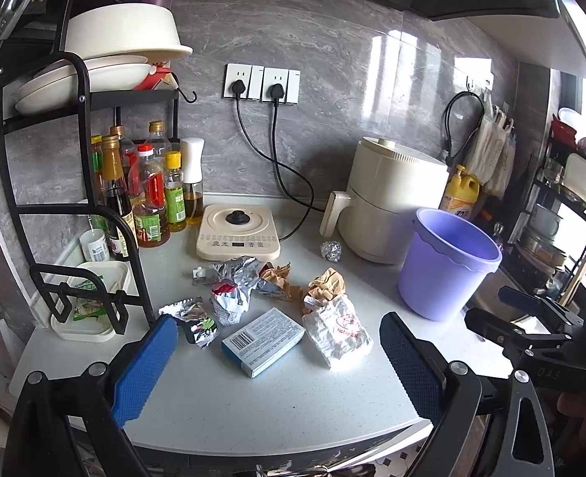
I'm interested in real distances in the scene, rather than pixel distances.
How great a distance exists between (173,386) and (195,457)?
0.321ft

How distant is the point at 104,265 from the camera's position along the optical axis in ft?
1.273

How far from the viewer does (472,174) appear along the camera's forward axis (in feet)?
2.217

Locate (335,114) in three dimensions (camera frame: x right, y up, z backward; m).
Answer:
(0.112, 0.315, -0.594)

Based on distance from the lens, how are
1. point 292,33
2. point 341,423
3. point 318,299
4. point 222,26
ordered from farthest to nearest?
1. point 292,33
2. point 222,26
3. point 318,299
4. point 341,423

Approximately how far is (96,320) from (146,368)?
1.061ft

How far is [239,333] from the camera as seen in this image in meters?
0.331

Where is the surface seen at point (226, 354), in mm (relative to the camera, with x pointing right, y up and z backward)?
(-90, -160, -320)

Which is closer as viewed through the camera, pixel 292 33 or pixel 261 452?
pixel 261 452

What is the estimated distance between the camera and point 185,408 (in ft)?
0.782

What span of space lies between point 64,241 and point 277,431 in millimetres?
474

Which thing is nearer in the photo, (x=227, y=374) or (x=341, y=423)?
(x=341, y=423)

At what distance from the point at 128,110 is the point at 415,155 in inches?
26.72

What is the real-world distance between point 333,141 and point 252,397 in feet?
1.956

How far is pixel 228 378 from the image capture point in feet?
0.948

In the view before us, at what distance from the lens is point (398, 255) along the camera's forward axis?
0.549 meters

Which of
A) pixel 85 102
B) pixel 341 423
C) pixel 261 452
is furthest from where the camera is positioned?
pixel 341 423

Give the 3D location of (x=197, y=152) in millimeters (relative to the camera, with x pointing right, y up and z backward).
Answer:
(-210, 192, -520)

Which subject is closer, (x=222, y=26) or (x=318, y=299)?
(x=318, y=299)

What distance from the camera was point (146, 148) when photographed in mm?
408

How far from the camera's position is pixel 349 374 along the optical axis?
0.320 m

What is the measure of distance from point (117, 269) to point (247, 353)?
295 mm

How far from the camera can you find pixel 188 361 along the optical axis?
0.297 metres
